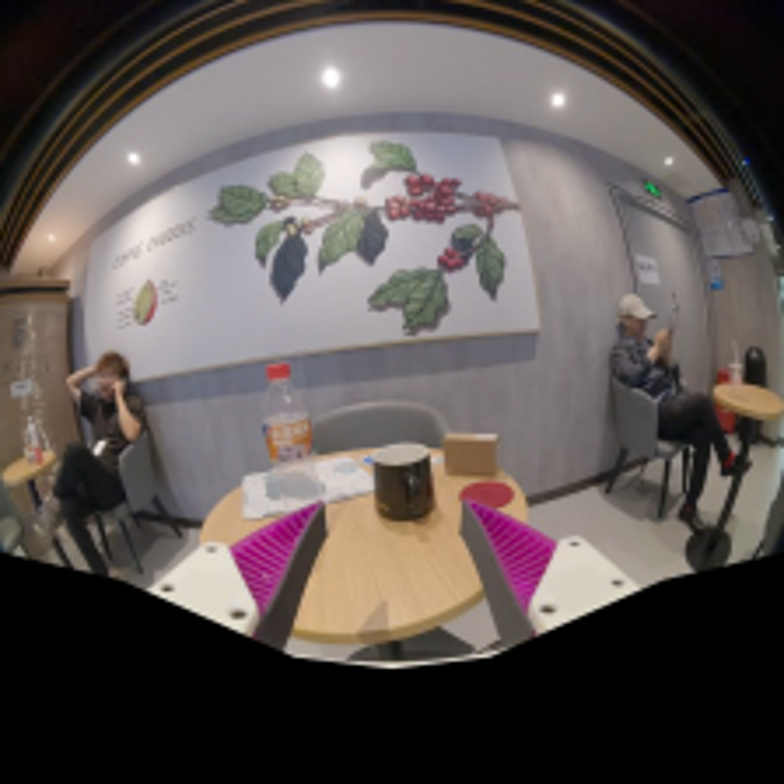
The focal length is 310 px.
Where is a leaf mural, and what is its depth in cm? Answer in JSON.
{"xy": [351, 239], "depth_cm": 133.4}
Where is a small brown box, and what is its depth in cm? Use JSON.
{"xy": [470, 453], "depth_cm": 54.9}
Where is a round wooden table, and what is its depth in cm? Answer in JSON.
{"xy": [386, 579], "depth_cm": 30.4}
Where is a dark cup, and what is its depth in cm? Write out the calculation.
Location: (400, 484)
Endpoints: (376, 483), (432, 483)
Size in the image = 432 - 376 = 56 px
True size ≈ 8.2 cm
Depth = focal length * true size / size in the image = 310 * 8.2 / 56 = 45.4 cm
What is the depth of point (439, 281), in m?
1.392
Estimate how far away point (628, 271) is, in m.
1.474
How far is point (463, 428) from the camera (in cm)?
154.1
